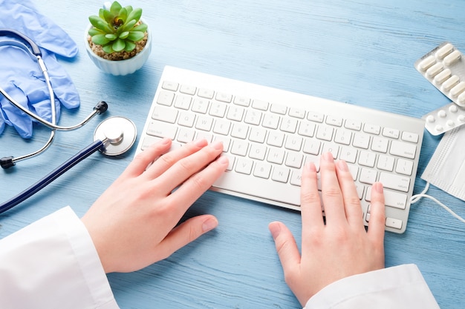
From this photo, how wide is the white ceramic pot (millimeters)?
62 millimetres

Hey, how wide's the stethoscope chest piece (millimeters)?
46 millimetres

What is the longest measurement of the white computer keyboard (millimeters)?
279 millimetres

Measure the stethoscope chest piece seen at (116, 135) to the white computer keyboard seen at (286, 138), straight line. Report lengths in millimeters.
176 millimetres

